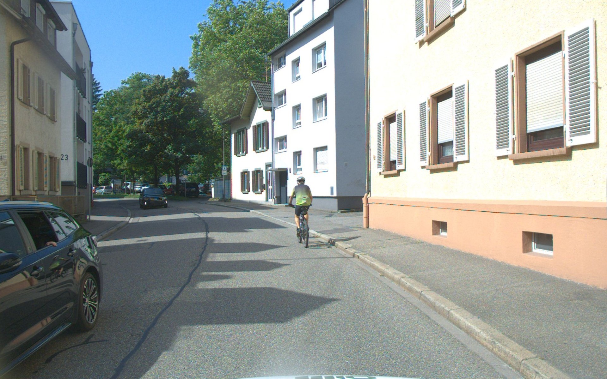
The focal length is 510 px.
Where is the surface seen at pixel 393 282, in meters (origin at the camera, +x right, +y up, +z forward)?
(1.37, -1.49, 8.25)

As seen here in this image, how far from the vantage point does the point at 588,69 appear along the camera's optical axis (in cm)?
665

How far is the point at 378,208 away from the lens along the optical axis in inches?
623

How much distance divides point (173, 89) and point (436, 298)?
51653 mm

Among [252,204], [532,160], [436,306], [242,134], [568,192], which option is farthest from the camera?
[242,134]

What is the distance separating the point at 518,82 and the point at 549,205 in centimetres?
208

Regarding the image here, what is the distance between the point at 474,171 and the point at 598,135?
11.3ft

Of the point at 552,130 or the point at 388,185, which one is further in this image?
the point at 388,185

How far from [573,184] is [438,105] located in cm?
501

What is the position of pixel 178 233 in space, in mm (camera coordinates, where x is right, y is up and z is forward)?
(-4522, -1550, 17715)

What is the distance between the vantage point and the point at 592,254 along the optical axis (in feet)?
21.6

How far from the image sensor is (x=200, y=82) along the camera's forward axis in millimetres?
59458

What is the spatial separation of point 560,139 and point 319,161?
22.7 meters

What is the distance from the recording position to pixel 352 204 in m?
28.2

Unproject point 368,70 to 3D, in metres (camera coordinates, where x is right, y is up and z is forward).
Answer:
(1.98, 3.64, 16.75)

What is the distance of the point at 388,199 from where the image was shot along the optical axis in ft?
48.2

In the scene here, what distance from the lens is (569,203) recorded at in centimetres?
710

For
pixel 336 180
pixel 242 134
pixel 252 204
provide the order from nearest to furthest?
1. pixel 336 180
2. pixel 252 204
3. pixel 242 134

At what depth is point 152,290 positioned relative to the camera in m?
7.73

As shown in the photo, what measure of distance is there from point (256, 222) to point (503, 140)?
14672mm

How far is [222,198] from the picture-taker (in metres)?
48.4

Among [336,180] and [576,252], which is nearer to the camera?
[576,252]

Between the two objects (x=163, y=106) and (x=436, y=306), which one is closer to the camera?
(x=436, y=306)
